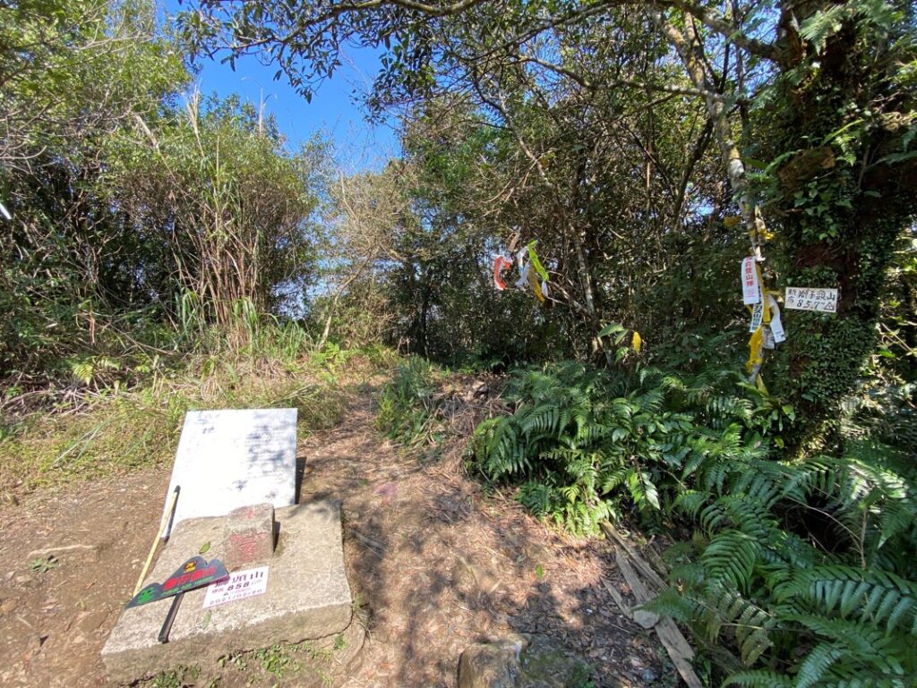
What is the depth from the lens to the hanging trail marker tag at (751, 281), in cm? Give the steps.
Opposite edges: (748, 256), (752, 305)
Physical size across the view: about 27.1 cm
Apparent size = sqrt((752 - 748)^2 + (305 - 256)^2) = 49 px
Focal length: about 380 px
Distance from the camera = focal length * physical size / apparent size = 380 * 27.1 / 49 = 210.2 cm
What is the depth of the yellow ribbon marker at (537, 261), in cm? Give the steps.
Opposite edges: (530, 241), (545, 282)
Physical size across the view: about 38.5 cm
Apparent size = sqrt((545 - 530)^2 + (282 - 241)^2) = 44 px
Distance from the camera = focal length * physical size / apparent size = 380 * 38.5 / 44 = 332.5 cm
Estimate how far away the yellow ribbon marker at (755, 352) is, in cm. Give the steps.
Opposite edges: (758, 327), (753, 372)
Physical size across the view: about 25.5 cm
Apparent size = sqrt((758 - 753)^2 + (372 - 327)^2) = 45 px
Distance from the camera = focal length * physical size / apparent size = 380 * 25.5 / 45 = 215.3 cm
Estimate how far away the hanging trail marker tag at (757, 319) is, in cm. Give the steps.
Opposite edges: (757, 303), (754, 332)
Physical size across the view: about 16.1 cm
Apparent size = sqrt((757 - 754)^2 + (332 - 303)^2) = 29 px
Distance from the camera = focal length * physical size / apparent size = 380 * 16.1 / 29 = 211.0 cm
